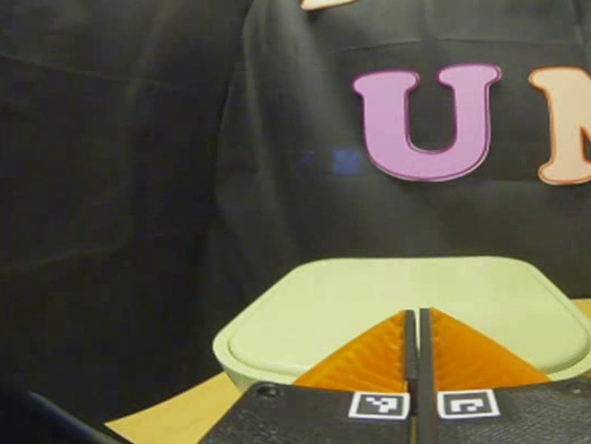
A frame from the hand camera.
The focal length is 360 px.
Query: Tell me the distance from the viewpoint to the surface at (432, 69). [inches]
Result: 23.7 in
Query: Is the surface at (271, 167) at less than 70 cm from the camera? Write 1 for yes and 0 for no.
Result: 0
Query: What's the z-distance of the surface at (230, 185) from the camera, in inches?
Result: 35.5 in
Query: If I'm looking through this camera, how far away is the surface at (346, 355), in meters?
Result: 0.114 m
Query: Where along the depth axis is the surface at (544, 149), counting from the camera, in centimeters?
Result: 51.4 cm
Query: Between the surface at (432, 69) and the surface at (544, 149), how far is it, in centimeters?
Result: 29.6 cm
